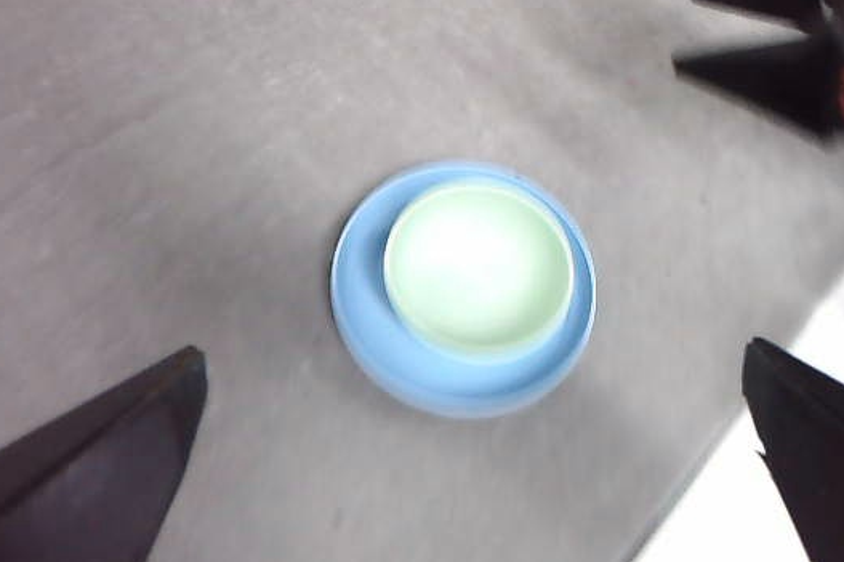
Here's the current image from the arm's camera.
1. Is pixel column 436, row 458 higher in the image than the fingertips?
no
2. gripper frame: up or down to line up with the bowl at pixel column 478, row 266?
down
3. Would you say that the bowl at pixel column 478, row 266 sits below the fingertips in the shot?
no
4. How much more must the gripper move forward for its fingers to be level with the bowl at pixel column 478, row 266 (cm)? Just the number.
39.9
